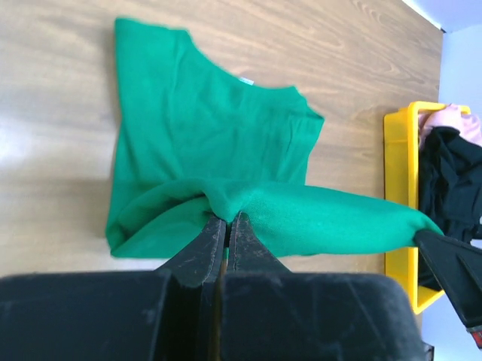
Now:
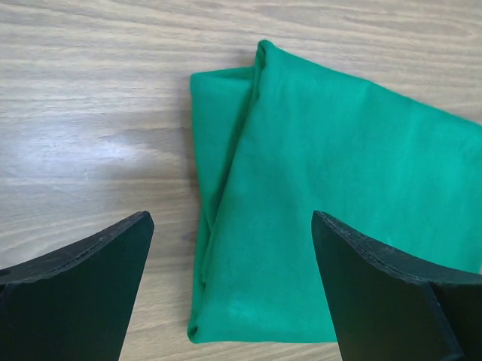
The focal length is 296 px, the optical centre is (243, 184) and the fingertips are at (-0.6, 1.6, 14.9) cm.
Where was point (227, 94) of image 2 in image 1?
[145, 35]
